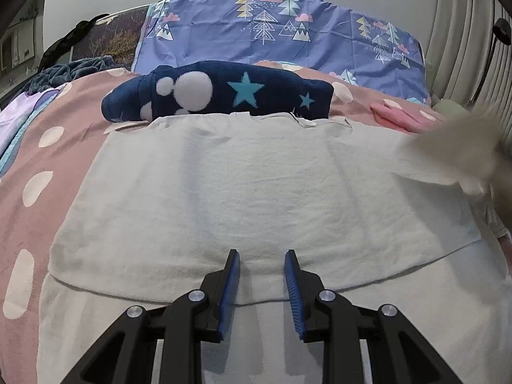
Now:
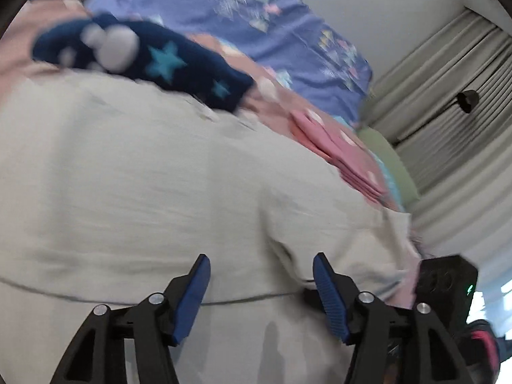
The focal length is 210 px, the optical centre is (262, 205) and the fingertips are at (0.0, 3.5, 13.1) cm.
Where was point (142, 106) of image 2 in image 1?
[245, 129]
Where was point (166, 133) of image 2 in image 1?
[276, 146]
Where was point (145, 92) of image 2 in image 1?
[243, 117]
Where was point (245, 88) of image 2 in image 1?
[330, 93]
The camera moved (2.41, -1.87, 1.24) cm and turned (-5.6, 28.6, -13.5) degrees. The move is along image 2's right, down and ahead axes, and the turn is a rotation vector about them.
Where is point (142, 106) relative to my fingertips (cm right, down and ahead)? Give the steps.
Same point in image 1: (245, 129)
Lens distortion: too large to triangulate
Depth by eye ≈ 16.9 cm
Right of the camera ≈ -12.1 cm
Down from the camera ≈ -10.0 cm
Offset = (right, down, depth) − fingertips = (-12.1, -10.0, 16.9) − (0.0, 3.5, 13.1) = (-12.1, -13.5, 3.8) cm
Would closing now pinch that exact spot? no
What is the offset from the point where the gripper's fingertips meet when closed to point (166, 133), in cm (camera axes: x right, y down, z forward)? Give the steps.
Same point in image 1: (276, 146)
Lens distortion: too large to triangulate
Depth by eye ≈ 16.9 cm
Right of the camera ≈ -8.8 cm
Down from the camera ≈ -6.6 cm
Offset = (right, down, depth) − fingertips = (-8.8, -6.6, 16.9) − (0.0, 3.5, 13.1) = (-8.8, -10.1, 3.8) cm
Would closing now pinch that exact spot? no
